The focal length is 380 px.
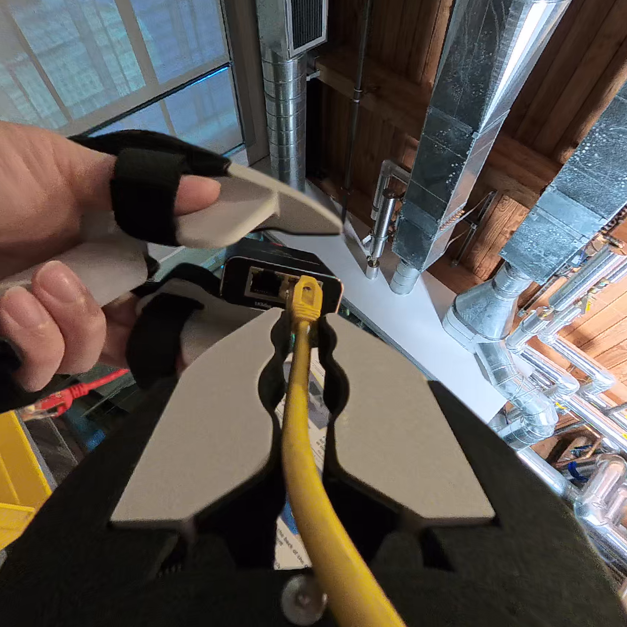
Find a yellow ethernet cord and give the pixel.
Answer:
[307,444]

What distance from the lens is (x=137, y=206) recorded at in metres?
0.15

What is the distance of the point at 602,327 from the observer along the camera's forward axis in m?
2.81

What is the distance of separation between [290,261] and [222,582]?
143mm

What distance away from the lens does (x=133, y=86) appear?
9.234ft

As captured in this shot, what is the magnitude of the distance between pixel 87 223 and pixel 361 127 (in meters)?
3.69

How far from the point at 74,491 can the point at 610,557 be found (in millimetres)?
3803

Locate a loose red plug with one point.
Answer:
(53, 400)

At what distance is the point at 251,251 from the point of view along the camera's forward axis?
181 mm

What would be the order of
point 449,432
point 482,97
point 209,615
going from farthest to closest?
point 482,97 → point 449,432 → point 209,615

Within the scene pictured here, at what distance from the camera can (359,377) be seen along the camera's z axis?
9.6 cm

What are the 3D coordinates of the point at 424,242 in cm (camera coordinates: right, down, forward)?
(76.3, -48.4, 266.4)

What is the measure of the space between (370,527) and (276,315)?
70 mm

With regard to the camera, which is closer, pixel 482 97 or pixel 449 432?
pixel 449 432

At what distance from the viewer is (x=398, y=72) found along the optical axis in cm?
287.8

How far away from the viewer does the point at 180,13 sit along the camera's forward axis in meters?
2.74

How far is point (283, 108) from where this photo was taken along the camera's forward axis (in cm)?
290.3

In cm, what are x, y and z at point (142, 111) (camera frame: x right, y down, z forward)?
(-130.2, -152.3, 296.1)

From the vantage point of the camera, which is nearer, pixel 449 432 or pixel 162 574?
pixel 162 574

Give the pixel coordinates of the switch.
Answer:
(247, 278)
